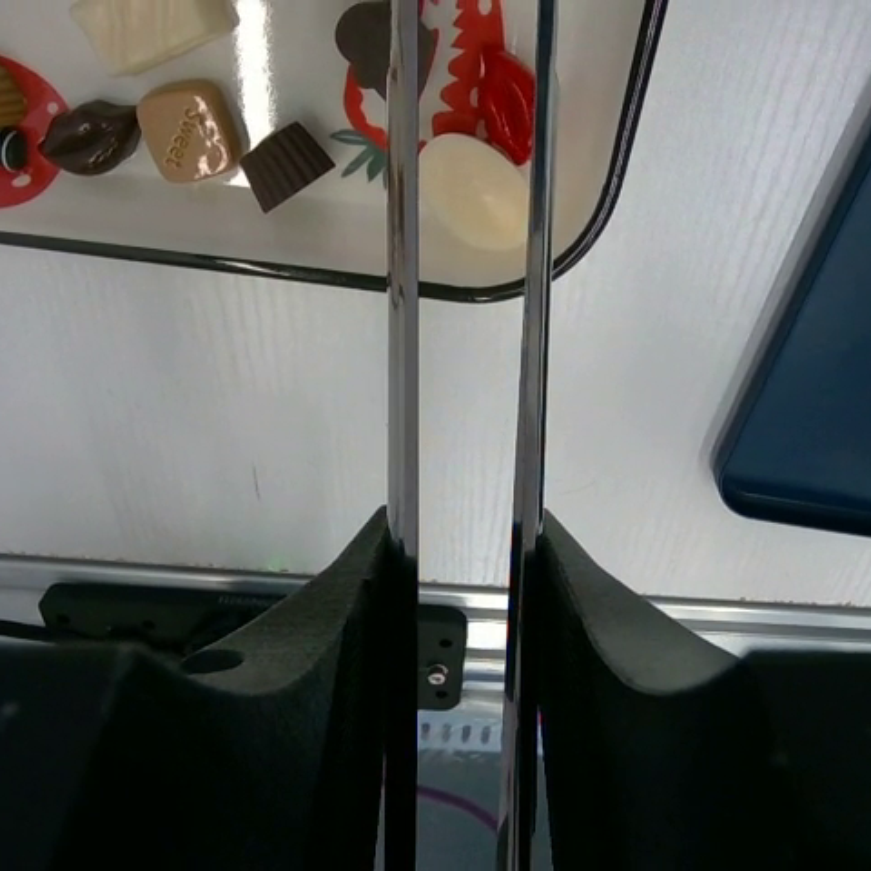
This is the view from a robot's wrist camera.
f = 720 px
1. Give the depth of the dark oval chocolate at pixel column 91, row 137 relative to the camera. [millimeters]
205 millimeters
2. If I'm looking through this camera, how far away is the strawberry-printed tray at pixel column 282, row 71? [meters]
0.205 meters
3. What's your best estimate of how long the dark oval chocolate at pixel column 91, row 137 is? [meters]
0.029 meters
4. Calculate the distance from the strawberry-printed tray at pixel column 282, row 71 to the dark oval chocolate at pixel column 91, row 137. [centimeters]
5.9 centimeters
